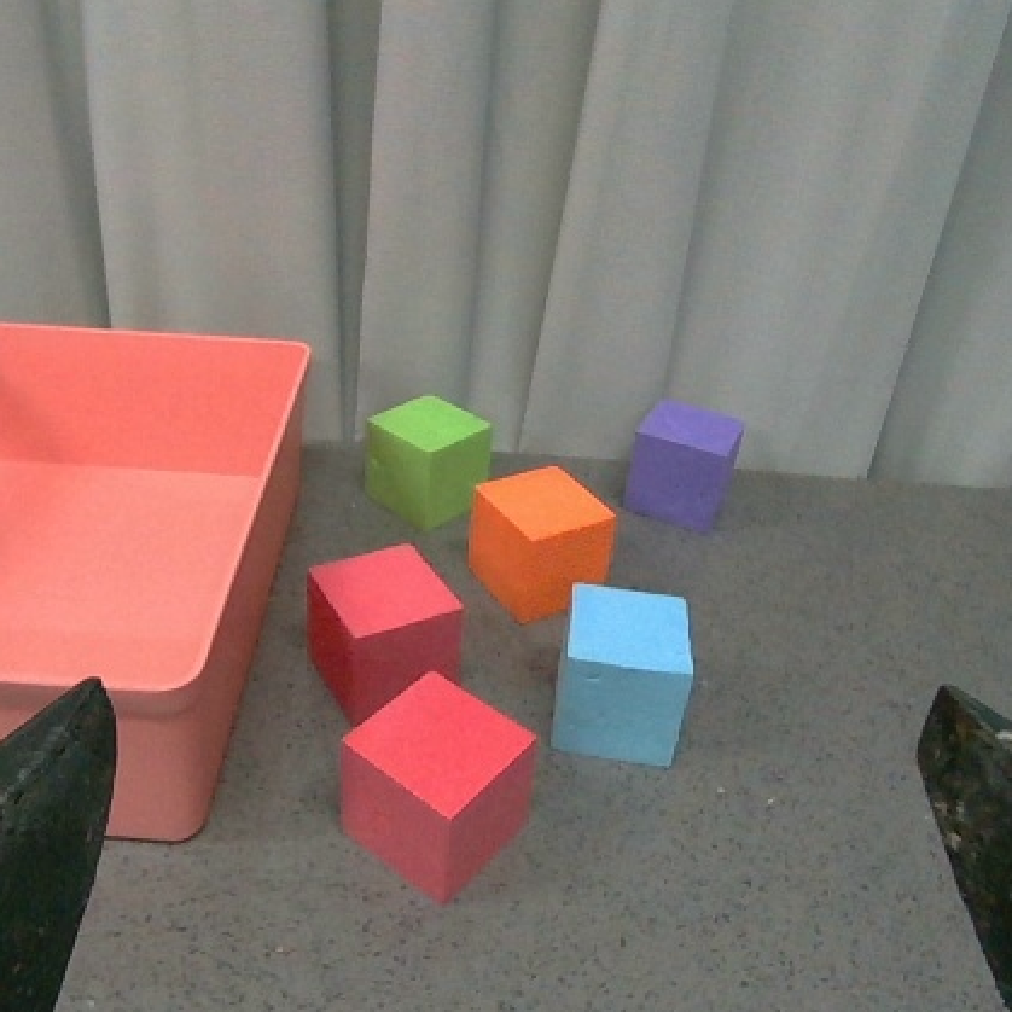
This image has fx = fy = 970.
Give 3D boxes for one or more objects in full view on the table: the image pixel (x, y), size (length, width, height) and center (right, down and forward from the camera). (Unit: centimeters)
1. pink cube: [435, 781]; [6.3, 5.8, 6.0]; [-2.9, 12.5, 40.7] cm

